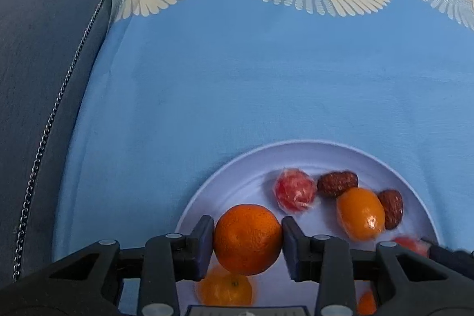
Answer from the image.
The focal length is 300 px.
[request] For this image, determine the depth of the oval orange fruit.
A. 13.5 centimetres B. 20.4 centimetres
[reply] B. 20.4 centimetres
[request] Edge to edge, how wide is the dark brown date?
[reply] 1.9 centimetres
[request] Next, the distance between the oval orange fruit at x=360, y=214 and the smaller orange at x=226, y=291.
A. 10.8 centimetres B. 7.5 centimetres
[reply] A. 10.8 centimetres
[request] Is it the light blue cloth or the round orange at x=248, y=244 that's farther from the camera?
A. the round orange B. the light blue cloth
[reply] B. the light blue cloth
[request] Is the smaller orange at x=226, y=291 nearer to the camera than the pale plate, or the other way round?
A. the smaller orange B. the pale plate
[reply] A. the smaller orange
